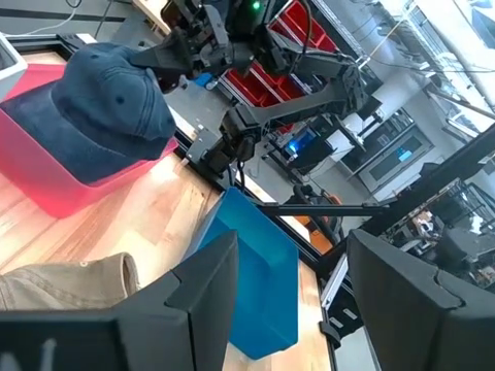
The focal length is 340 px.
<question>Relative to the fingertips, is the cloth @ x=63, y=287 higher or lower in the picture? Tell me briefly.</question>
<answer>In the picture, the cloth @ x=63, y=287 appears lower than the fingertips.</answer>
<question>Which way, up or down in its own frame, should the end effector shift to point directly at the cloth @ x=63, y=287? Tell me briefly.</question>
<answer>Move down.</answer>
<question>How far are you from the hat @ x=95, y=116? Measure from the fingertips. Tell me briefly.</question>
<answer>Straight-line range from the fingertips to the hat @ x=95, y=116: 15.1 inches.</answer>
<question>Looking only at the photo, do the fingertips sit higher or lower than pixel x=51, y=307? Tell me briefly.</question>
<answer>In the photo, the fingertips appear higher than pixel x=51, y=307.</answer>
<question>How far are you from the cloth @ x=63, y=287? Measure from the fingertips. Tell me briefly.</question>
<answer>Straight-line range from the fingertips to the cloth @ x=63, y=287: 11.8 inches.</answer>
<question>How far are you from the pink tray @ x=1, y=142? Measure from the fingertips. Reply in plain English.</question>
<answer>Straight-line range from the fingertips to the pink tray @ x=1, y=142: 15.1 inches.</answer>
